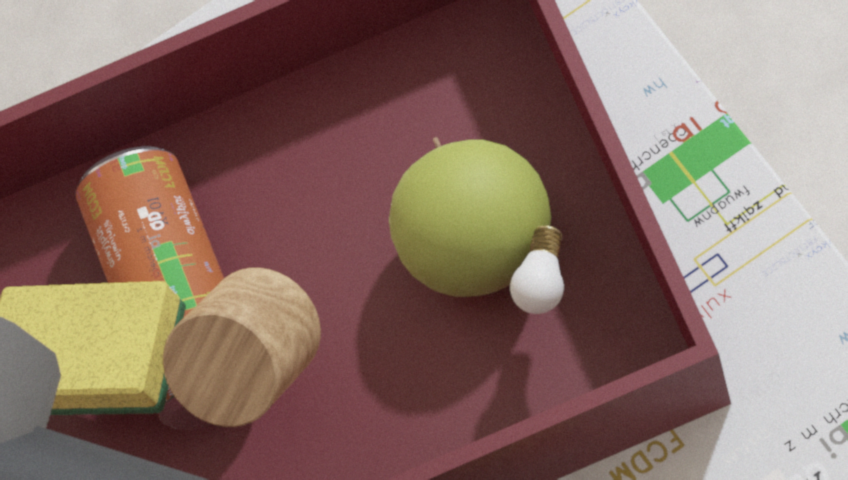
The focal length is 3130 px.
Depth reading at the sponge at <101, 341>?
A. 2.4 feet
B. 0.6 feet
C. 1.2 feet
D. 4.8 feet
D
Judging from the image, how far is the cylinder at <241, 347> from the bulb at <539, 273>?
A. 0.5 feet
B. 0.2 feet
A
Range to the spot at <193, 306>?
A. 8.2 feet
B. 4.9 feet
B
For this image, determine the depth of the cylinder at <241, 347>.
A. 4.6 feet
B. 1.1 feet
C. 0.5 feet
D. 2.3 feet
A
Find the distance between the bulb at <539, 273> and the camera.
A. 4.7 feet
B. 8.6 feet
A
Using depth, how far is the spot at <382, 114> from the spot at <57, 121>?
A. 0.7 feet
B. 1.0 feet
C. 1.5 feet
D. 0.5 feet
D
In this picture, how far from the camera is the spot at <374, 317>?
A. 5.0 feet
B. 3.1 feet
A
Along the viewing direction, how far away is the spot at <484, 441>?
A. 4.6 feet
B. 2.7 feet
A
